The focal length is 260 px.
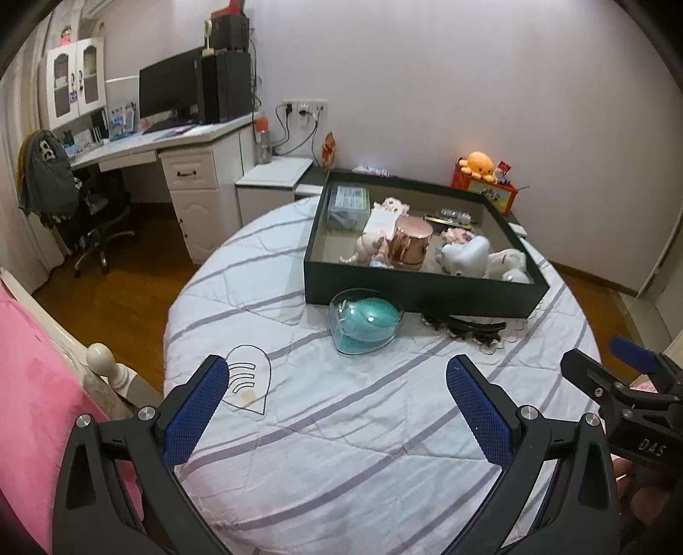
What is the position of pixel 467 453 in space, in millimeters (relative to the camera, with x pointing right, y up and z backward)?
(107, -139, -159)

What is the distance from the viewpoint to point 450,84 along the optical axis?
97.0cm

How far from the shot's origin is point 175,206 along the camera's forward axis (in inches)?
42.90

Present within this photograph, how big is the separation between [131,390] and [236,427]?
460 millimetres

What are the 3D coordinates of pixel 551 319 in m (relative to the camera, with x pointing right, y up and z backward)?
(0.292, -0.051, -0.264)

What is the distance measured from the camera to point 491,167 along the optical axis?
3.452 feet

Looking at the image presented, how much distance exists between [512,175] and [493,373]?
1528 mm

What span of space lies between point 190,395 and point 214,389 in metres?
0.018

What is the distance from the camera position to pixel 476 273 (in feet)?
0.907

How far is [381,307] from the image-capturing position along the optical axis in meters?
0.237

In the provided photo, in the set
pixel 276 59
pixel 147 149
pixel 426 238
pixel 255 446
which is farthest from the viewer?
pixel 276 59

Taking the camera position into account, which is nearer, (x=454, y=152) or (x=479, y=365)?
(x=479, y=365)

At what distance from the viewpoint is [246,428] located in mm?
171

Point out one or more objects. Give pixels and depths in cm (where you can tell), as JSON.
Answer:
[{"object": "rose-gold cup", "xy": [412, 247], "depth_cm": 29.7}, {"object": "doll", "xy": [371, 245], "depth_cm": 28.5}, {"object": "white quilt", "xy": [341, 427], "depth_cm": 17.9}, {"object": "dark shallow box", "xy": [422, 296], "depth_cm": 25.2}, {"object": "clear heart-shaped case", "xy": [365, 322]}]

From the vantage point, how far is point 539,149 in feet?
3.452

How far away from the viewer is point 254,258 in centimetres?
31.4

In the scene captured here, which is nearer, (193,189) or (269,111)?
(193,189)

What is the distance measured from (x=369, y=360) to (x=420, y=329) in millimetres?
67
